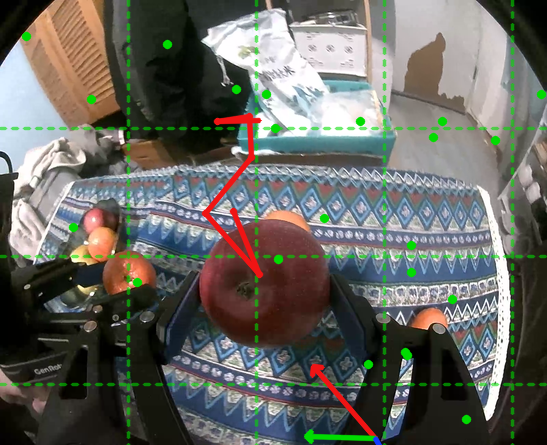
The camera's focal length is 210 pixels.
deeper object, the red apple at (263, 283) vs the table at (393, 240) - The table
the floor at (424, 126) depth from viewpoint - 861 mm
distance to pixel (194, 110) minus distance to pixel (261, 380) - 375 mm
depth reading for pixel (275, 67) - 408 mm
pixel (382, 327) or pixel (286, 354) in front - Pixel (382, 327)
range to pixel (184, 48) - 371 mm
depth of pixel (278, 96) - 429 mm
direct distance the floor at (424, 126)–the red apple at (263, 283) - 1333 mm
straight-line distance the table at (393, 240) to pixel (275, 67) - 452 mm
